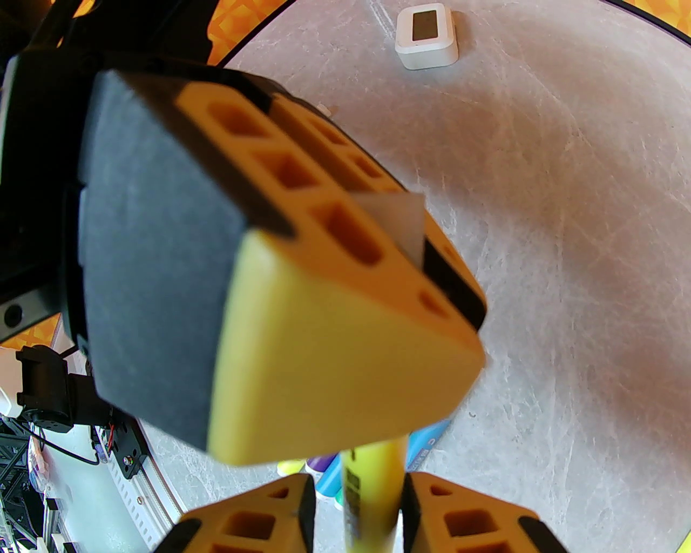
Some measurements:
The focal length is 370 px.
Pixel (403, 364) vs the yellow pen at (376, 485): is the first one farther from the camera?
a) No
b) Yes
a)
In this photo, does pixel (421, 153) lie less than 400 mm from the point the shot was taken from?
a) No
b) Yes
b)
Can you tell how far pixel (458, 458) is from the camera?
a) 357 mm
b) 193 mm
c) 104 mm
b)
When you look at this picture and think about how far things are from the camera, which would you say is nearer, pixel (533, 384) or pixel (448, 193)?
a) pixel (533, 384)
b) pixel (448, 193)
a)
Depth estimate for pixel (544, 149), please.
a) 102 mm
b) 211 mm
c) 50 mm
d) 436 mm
b)
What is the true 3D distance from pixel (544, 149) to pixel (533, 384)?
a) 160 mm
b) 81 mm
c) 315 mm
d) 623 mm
a)
